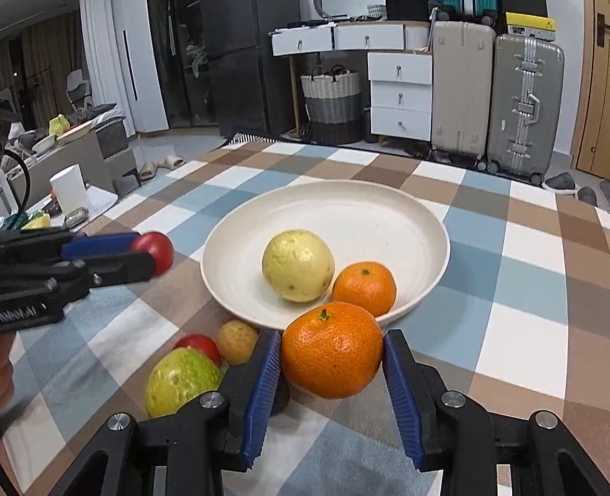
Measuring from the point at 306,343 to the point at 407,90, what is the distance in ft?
5.992

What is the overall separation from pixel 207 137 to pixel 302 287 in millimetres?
2974

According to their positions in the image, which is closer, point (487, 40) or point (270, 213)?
point (270, 213)

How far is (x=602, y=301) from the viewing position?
0.589 feet

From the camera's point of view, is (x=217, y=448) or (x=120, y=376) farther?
(x=120, y=376)

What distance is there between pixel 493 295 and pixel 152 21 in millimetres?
3784

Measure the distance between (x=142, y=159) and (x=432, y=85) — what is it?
2516mm

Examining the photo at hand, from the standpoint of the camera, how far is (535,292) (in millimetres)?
207

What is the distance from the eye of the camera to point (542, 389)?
14.1cm

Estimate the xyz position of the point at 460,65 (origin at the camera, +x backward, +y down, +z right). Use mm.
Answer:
(-1326, -966, 787)

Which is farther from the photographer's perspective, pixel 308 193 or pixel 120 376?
pixel 308 193

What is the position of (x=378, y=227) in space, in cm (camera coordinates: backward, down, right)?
(-29.5, -1.9, 6.9)

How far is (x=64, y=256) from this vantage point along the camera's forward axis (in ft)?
0.555

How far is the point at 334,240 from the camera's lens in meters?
0.288

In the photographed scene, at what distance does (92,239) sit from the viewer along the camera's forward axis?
182mm

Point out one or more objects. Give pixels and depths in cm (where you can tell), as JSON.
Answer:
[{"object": "brown round fruit", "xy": [238, 335], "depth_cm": 18.0}, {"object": "red tomato", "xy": [199, 345]}, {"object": "plate", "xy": [368, 214], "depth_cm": 31.4}]

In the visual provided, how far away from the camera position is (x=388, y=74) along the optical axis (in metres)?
1.580

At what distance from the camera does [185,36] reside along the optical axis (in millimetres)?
2385
